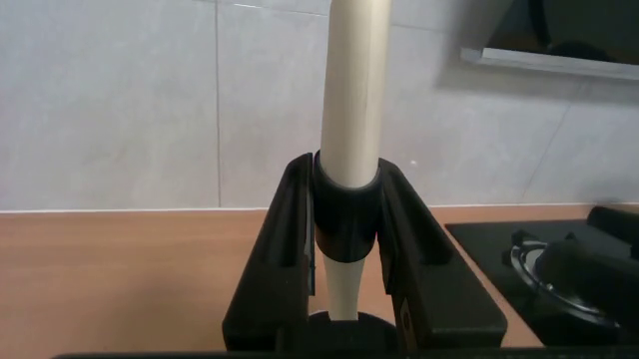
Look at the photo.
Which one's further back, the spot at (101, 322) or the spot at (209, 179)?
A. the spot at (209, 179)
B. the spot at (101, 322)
A
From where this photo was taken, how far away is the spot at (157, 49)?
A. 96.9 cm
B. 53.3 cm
B
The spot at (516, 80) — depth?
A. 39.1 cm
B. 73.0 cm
B
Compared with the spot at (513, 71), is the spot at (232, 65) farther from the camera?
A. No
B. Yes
A
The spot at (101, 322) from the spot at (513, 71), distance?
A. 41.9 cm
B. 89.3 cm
B
